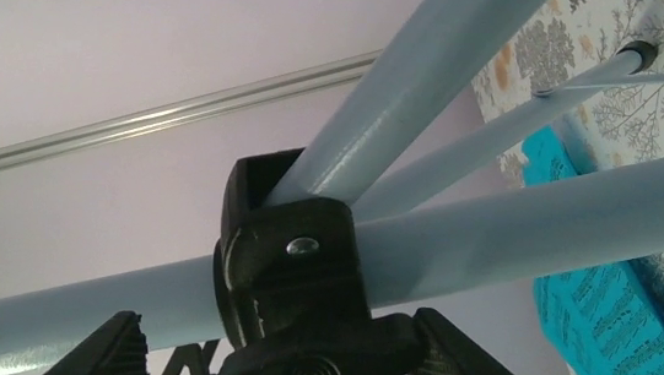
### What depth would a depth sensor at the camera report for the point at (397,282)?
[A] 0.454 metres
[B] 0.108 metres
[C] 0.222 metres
[B]

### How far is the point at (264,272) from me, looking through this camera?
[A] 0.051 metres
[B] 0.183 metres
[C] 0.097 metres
[C]

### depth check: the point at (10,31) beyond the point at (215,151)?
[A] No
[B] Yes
[A]

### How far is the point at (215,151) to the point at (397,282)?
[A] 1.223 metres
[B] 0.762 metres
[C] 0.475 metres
[B]

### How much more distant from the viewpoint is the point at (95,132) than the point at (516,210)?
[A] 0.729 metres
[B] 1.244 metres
[A]

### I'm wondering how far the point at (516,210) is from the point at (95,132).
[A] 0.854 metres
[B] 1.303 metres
[A]

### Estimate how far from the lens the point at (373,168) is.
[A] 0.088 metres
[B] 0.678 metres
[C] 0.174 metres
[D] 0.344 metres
[A]

